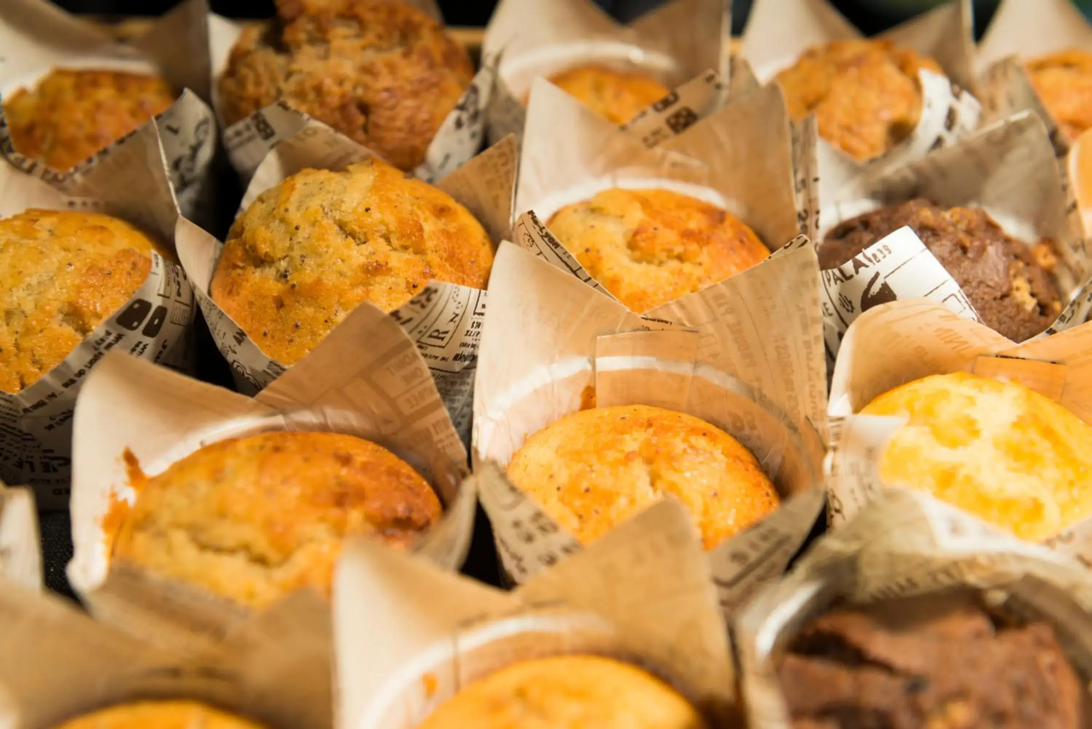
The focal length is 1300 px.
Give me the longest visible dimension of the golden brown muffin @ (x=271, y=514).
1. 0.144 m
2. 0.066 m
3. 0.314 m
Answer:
2
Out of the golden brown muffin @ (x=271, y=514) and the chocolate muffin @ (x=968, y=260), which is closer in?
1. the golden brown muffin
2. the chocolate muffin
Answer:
1
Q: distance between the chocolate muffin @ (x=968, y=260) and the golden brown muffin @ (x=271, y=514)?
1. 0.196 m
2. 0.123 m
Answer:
1
